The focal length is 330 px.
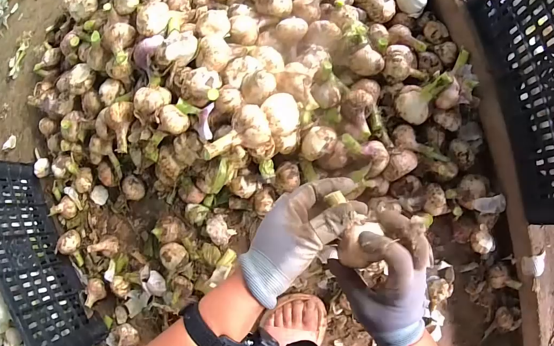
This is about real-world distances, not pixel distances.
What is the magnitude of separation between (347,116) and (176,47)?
27.9cm

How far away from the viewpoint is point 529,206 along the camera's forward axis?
41.2 cm

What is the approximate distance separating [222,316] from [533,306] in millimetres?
515

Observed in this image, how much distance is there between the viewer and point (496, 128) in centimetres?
45.9

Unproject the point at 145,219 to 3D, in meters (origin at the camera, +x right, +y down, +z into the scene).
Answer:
(-0.256, 0.079, 0.598)

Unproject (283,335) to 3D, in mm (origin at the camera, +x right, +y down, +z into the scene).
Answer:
(4, 262, 492)

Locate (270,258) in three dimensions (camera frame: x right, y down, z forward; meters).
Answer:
(-0.007, 0.077, 0.297)

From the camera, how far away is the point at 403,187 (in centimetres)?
51.0

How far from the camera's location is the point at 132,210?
59.3 cm

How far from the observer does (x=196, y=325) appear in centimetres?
29.0

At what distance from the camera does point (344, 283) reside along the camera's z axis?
321 millimetres

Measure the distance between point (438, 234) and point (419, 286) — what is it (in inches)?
11.43

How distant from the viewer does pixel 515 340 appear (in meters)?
0.495

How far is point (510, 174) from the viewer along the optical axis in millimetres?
445

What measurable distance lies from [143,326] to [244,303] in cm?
41.3

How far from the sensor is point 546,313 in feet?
1.304

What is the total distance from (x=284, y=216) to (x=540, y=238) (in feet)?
1.457
